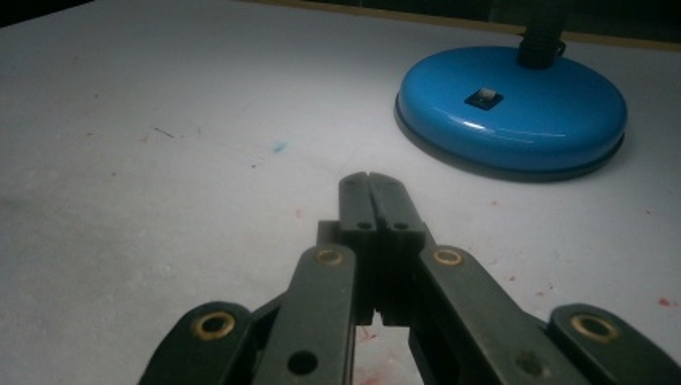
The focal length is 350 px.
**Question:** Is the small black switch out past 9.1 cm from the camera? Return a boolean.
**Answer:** True

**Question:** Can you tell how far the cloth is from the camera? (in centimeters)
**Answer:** No cloth visible

